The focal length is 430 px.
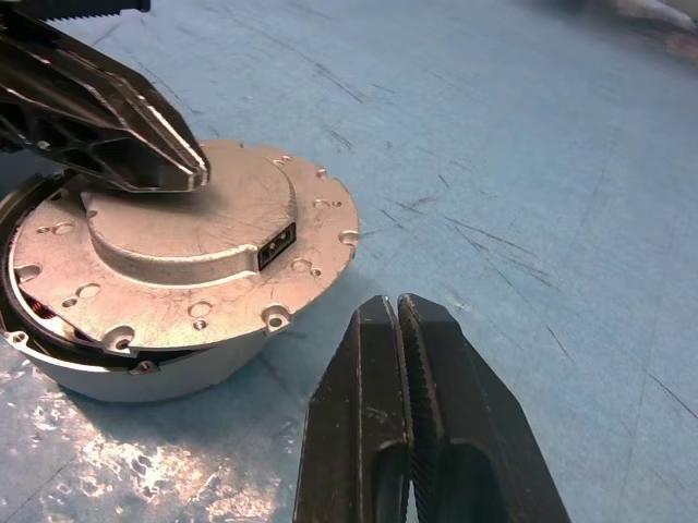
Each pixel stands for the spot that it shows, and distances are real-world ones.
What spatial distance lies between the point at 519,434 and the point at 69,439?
13.6 centimetres

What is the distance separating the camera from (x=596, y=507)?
0.15m

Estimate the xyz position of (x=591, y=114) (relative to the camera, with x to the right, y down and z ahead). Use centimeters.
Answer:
(17.7, -10.6, 30.5)

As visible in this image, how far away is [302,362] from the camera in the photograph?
155mm

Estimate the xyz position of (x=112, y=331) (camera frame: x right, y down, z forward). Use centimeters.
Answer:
(-5.5, 1.7, 10.1)

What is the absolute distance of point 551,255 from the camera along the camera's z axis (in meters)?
0.21

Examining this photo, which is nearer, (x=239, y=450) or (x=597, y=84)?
(x=239, y=450)

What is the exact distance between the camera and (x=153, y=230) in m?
0.11

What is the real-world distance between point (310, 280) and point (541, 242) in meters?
0.15

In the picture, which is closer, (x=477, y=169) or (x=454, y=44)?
(x=477, y=169)

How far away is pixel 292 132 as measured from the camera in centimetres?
23.7

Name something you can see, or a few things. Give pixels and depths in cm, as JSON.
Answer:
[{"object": "motor housing", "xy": [131, 376], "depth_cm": 10.7}, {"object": "lid", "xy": [175, 255], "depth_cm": 10.8}]

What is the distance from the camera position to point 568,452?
15.7 centimetres

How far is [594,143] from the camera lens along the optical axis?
0.929 ft

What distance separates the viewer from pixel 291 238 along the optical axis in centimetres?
12.4

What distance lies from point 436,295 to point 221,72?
18.7 centimetres

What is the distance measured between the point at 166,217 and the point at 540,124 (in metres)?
0.26
